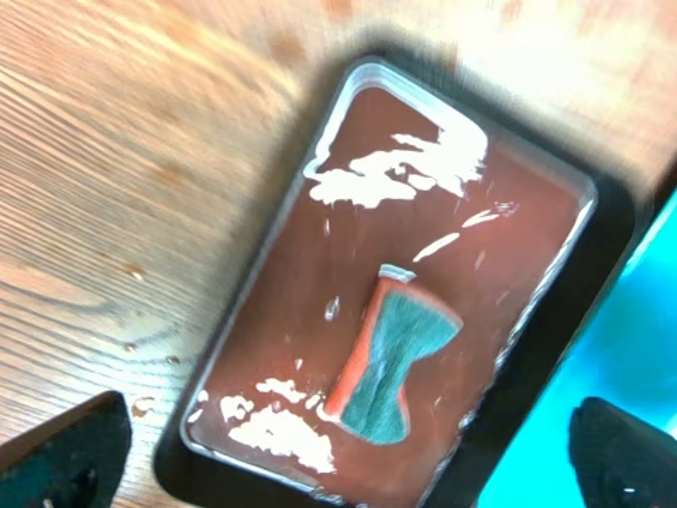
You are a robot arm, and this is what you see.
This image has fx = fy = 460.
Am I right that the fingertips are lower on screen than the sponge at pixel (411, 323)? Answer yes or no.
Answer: yes
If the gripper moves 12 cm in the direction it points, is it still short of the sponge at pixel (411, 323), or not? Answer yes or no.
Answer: yes
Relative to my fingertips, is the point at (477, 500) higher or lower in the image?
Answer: lower
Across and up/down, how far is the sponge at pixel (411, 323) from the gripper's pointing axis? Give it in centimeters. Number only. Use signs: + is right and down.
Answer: (3.5, 8.2)
